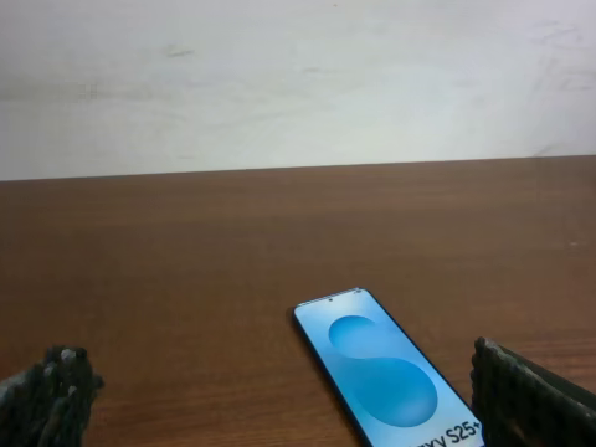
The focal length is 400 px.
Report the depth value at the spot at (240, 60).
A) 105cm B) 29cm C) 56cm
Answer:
C)
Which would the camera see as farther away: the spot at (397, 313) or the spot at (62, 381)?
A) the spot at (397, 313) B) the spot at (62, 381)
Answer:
A)
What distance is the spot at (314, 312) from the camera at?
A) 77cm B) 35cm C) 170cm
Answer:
B)
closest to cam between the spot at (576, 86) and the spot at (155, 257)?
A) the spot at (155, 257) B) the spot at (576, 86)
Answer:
A)
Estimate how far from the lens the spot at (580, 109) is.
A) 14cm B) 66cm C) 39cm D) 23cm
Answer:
B)
